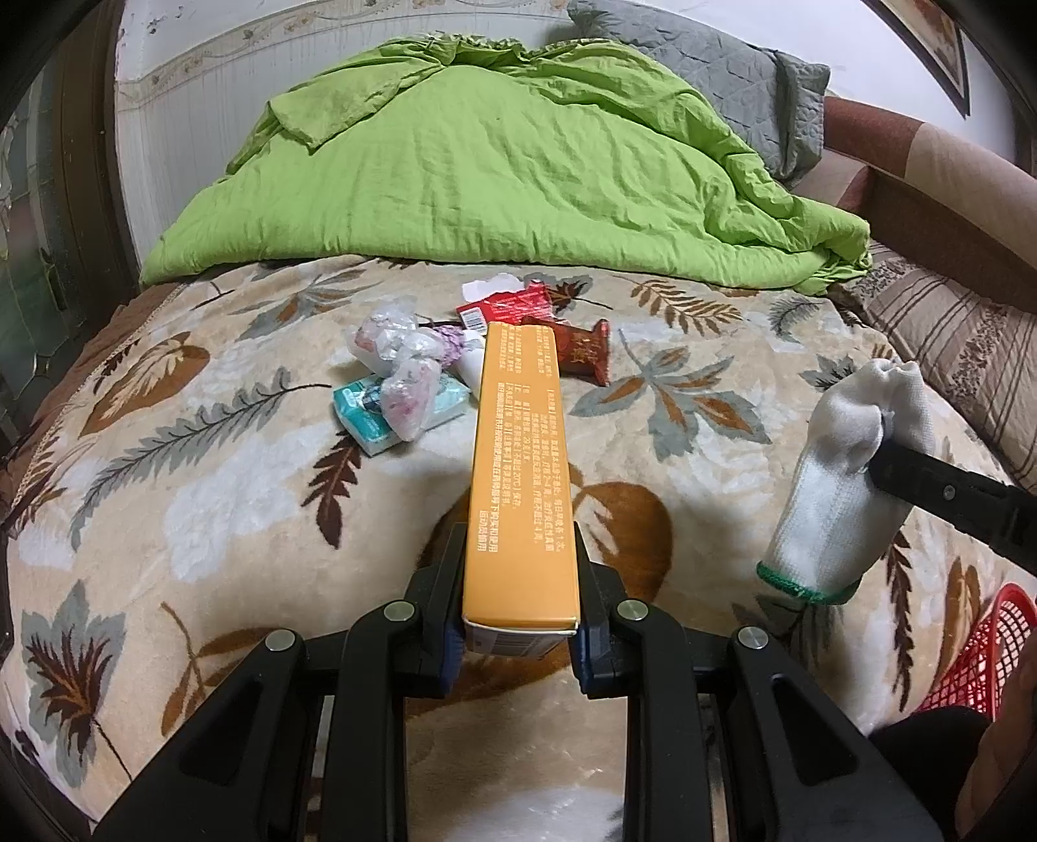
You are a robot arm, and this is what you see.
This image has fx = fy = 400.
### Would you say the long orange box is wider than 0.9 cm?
yes

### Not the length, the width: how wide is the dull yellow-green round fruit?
dull yellow-green round fruit not visible

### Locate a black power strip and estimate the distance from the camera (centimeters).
not in frame

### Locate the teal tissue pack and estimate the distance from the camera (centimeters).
(363, 409), 23.0 cm

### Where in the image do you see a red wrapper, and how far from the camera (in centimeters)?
(512, 305), 34.7 cm

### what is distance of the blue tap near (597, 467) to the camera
can't see any blue tap

